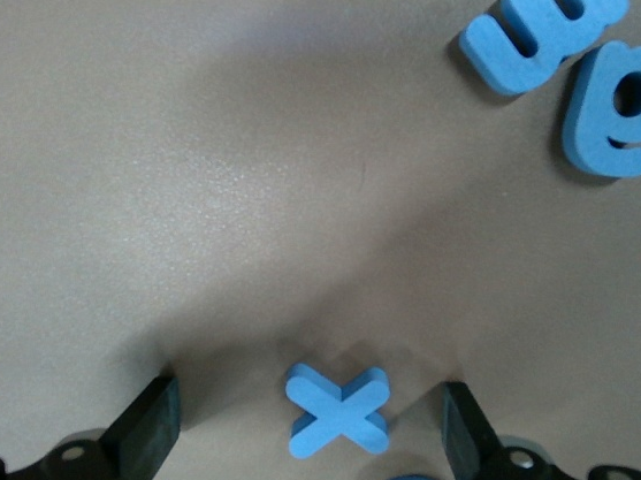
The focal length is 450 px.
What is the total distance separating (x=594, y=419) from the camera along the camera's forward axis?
141 millimetres

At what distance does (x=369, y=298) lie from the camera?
5.34 inches

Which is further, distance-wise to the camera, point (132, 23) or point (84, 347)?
point (84, 347)

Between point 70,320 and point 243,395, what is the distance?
0.059 metres

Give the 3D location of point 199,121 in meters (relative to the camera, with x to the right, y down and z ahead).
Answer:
(-0.034, -0.033, 0.127)

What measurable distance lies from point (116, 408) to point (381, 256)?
10.1 centimetres

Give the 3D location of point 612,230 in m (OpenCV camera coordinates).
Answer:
(0.086, -0.003, 0.127)

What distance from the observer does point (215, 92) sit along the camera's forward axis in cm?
12.5

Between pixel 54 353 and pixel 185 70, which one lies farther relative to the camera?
pixel 54 353

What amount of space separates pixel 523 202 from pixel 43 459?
140 mm

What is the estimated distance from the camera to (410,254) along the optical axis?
0.132 meters

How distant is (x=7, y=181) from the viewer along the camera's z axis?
0.134 meters

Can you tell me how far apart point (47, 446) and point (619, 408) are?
7.47 inches

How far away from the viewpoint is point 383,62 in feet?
0.394

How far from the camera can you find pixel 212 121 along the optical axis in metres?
0.126

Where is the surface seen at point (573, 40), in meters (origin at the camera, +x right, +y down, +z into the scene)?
(0.064, -0.051, 0.109)

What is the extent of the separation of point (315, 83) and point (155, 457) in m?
0.120

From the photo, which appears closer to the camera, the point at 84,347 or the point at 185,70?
the point at 185,70

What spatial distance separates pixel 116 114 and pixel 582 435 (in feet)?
0.576

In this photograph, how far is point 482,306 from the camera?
0.134 metres

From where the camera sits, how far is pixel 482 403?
142 millimetres
